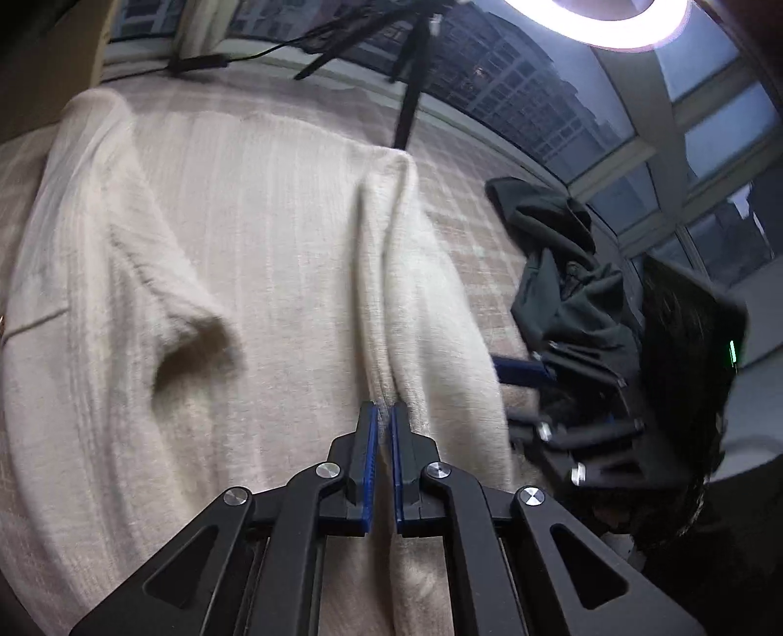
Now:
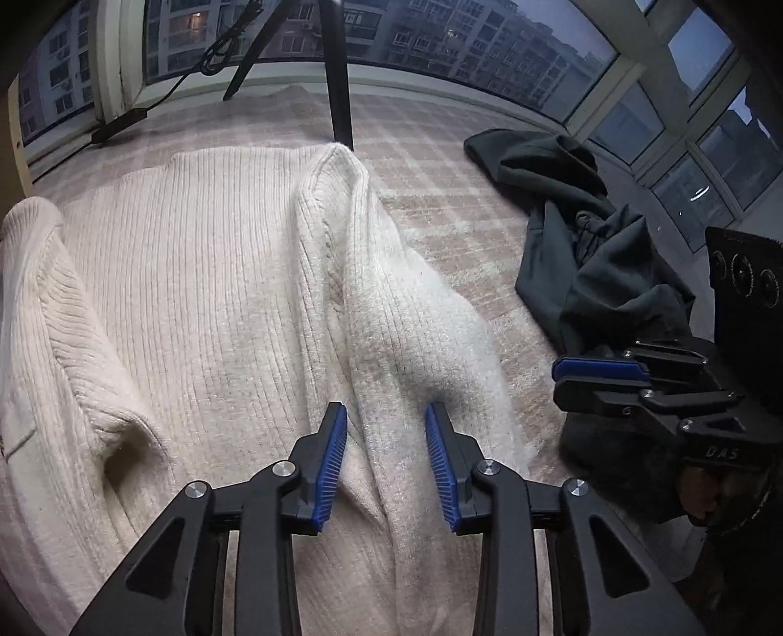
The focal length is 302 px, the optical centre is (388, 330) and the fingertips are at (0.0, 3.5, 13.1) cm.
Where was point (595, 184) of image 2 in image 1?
[587, 243]
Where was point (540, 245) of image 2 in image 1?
[534, 281]
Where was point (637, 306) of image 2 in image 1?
[604, 333]
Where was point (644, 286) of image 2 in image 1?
[611, 322]
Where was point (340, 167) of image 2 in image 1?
[400, 173]
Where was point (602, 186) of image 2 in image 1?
[593, 245]
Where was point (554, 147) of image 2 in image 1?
[563, 205]
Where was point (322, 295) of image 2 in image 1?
[378, 271]
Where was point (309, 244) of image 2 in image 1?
[373, 228]
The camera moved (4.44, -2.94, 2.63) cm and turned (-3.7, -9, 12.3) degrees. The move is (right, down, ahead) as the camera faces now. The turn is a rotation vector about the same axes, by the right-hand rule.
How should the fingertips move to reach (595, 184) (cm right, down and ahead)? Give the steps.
Match in image 1: (587, 243)
Lens distortion: too large to triangulate
Depth ≈ 19.3 cm
Right of the camera ≈ 18.0 cm
Down from the camera ≈ -12.7 cm
From the fingertips = (right, down, depth) - fingertips = (18.0, -12.7, 19.3) - (0.0, 3.5, 13.1) = (18.0, -16.2, 6.2) cm
Between the fingers? no
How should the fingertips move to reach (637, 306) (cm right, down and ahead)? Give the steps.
Match in image 1: (604, 333)
Lens distortion: too large to triangulate
Depth ≈ 13.0 cm
Right of the camera ≈ 14.4 cm
Down from the camera ≈ -1.4 cm
From the fingertips = (right, down, depth) - fingertips = (14.4, -1.4, 13.0) - (0.0, 3.5, 13.1) = (14.4, -4.9, -0.1) cm
Between the fingers? no
